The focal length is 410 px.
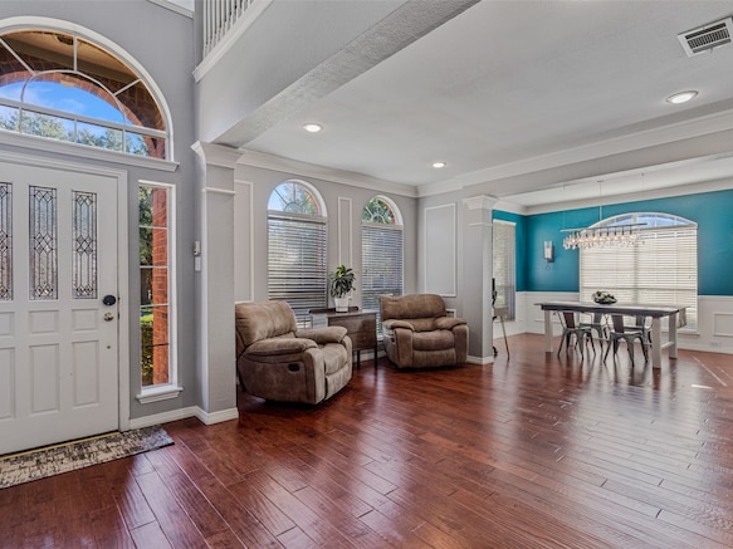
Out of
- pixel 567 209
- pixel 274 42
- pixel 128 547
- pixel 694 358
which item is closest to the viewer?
pixel 128 547

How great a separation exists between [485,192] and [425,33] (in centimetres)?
402

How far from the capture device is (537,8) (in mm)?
2246

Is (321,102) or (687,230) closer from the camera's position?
(321,102)

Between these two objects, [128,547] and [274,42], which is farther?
[274,42]

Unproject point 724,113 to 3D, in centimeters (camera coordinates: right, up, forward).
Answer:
(313, 141, 363)

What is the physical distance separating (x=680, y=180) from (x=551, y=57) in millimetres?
5248

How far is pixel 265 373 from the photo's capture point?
383cm

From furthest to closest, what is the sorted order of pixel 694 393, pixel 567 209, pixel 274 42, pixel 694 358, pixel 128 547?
1. pixel 567 209
2. pixel 694 358
3. pixel 694 393
4. pixel 274 42
5. pixel 128 547

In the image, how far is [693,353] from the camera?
6.46 m

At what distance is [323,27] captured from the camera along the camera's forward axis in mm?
2049

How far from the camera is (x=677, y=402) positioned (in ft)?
13.0

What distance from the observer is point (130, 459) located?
273 centimetres

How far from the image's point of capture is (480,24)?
2.39 meters

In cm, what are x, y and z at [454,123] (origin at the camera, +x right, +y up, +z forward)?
(84, 144, 390)

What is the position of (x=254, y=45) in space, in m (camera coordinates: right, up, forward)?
(-0.74, 1.50, 2.64)

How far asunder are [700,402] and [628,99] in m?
2.93

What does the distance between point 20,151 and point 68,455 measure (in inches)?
83.8

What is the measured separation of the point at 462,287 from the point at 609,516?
409 cm

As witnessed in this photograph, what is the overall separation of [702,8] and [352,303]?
453 centimetres

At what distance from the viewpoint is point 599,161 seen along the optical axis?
450 centimetres

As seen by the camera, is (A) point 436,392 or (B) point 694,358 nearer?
(A) point 436,392

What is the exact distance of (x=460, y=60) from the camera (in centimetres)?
277
